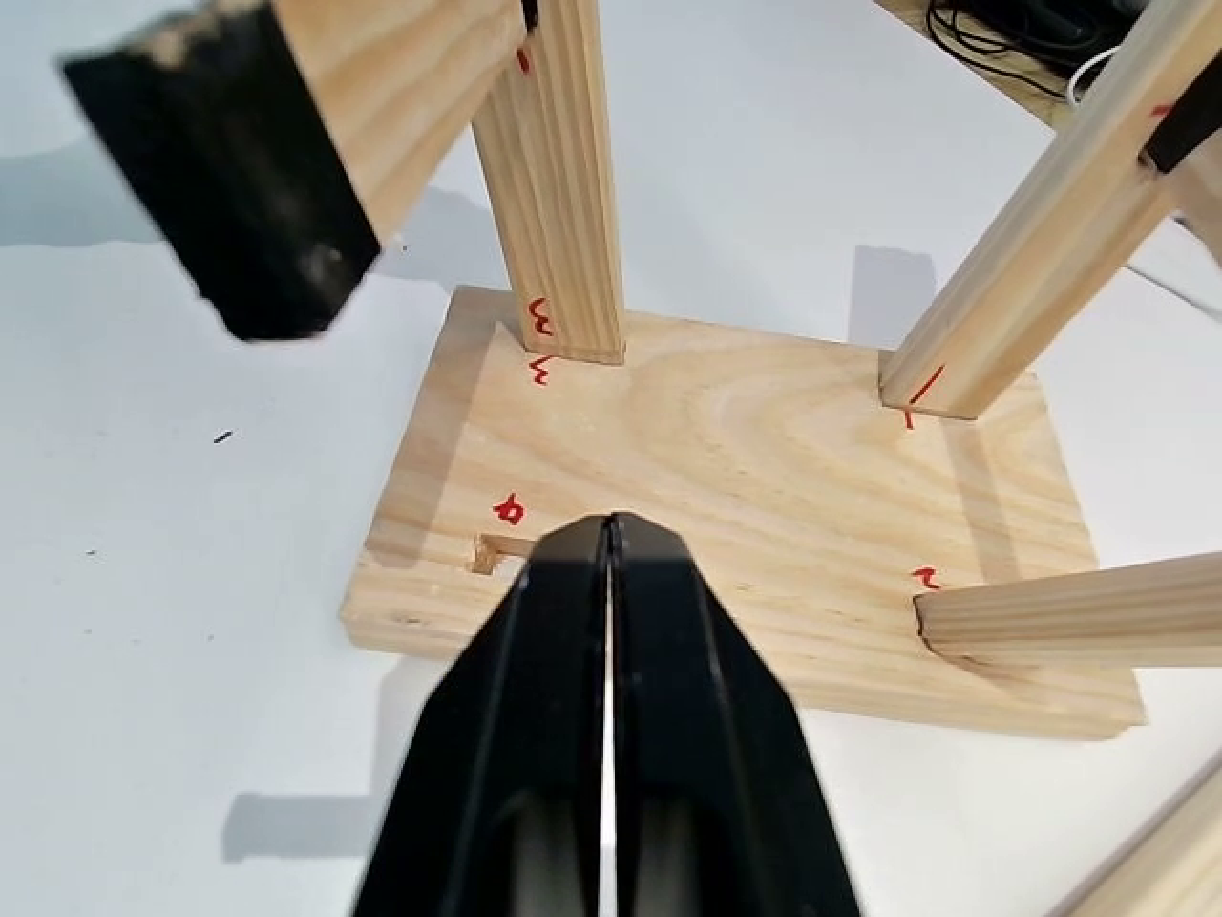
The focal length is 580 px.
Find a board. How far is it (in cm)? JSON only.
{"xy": [764, 478], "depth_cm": 19.3}
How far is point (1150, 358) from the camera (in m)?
0.277
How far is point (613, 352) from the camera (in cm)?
20.6
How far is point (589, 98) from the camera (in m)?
0.140
